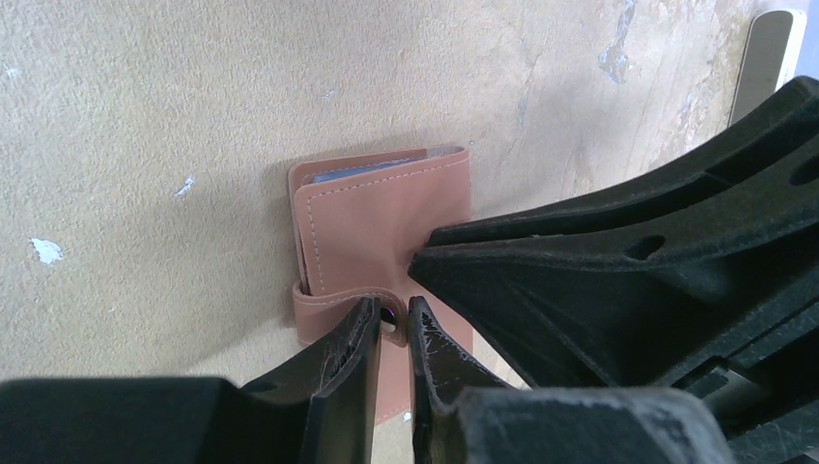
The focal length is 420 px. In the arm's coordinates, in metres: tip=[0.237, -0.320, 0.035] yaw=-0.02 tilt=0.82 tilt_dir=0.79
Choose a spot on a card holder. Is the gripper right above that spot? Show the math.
Card holder: pixel (371, 200)
Going straight down, the gripper lands at: (390, 303)
Error right in the picture ≈ -0.002 m
Error up in the picture ≈ 0.036 m
Picture right, in the arm's axes = (cos(yaw), sin(yaw)) = (cos(-0.02), sin(-0.02)) = (1.000, -0.020)
Picture up, in the arm's axes = (-sin(yaw), cos(yaw)) = (0.020, 1.000)
Move = error right · picture right + error up · picture up = -0.002 · (1.000, -0.020) + 0.036 · (0.020, 1.000) = (-0.001, 0.036) m
Target = tip + move = (0.237, -0.320) + (-0.001, 0.036) = (0.236, -0.284) m
Distance to move = √((-0.001)² + 0.036²) = 0.036 m
Lined up (within 0.02 m)? 0.036 ≥ 0.02, so no
